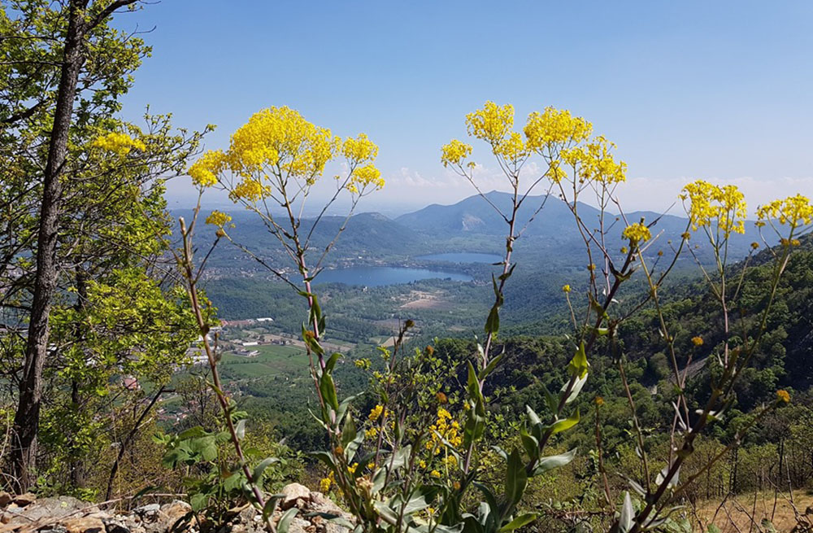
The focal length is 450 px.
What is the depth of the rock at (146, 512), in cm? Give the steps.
Edge pixels: (134, 513), (160, 506)
True span ≈ 16.4 cm
Span in the image = sqrt((160 - 134)^2 + (513 - 506)^2) = 27 px
Distance from the camera = focal length * true span / span in the image = 450 * 16.4 / 27 = 273.3 cm
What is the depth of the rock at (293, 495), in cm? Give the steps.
Edge pixels: (280, 492), (311, 492)
True span ≈ 20.1 cm
Span in the image = 311 - 280 = 31 px
Distance from the camera = focal length * true span / span in the image = 450 * 20.1 / 31 = 291.8 cm
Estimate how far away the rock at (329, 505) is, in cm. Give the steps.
Edge pixels: (309, 504), (352, 515)
True span ≈ 28.8 cm
Span in the image = sqrt((352 - 309)^2 + (515 - 504)^2) = 44 px
Distance from the camera = focal length * true span / span in the image = 450 * 28.8 / 44 = 294.5 cm
